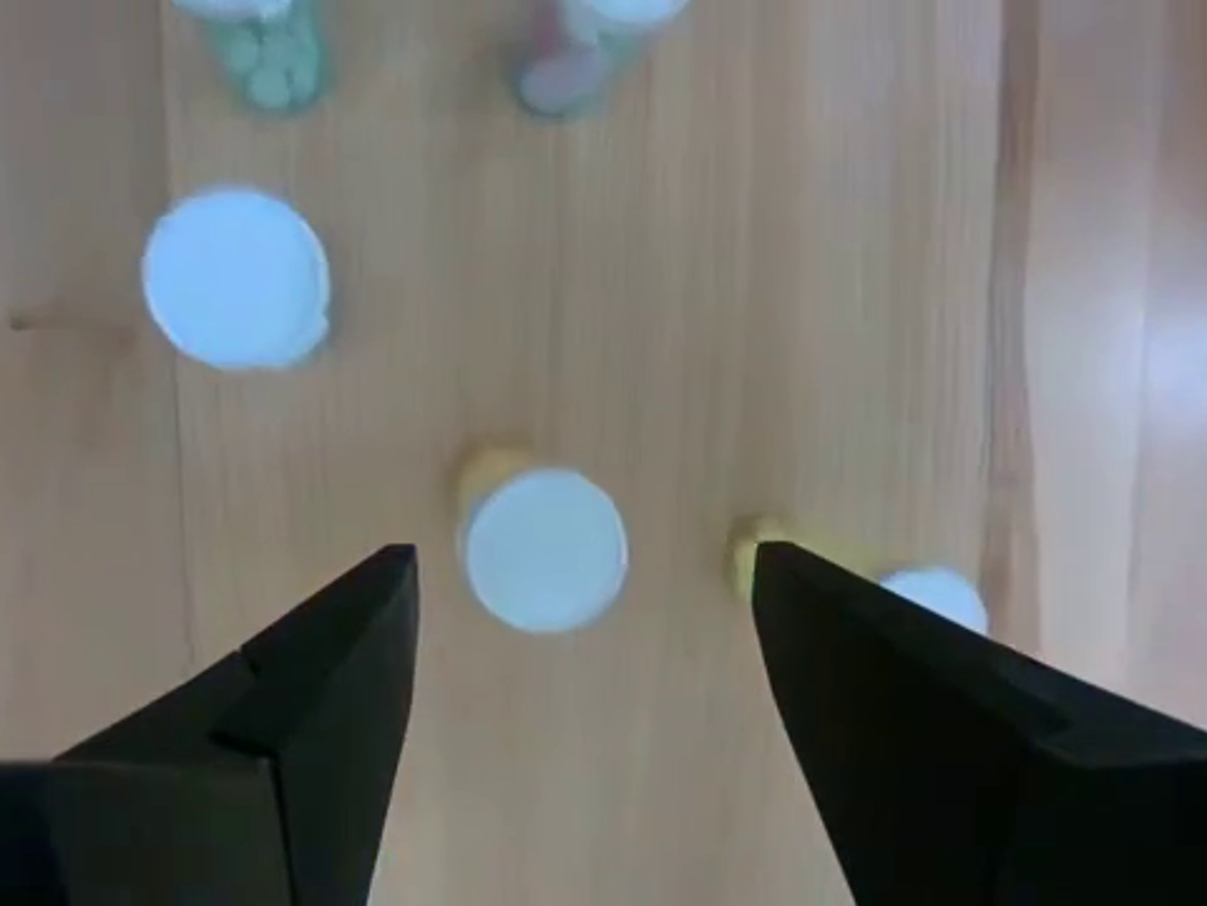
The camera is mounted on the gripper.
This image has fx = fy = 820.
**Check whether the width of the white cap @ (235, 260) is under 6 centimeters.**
yes

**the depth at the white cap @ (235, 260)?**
It's roughly 0.119 meters from the lens.

